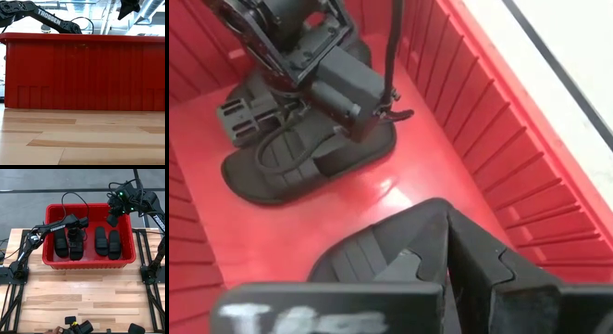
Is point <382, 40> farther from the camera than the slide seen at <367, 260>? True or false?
True.
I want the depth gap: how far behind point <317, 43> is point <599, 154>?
1290 mm.
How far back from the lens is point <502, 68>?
321 mm.
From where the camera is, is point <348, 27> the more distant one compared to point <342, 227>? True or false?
False.
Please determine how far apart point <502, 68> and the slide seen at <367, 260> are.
280 mm.
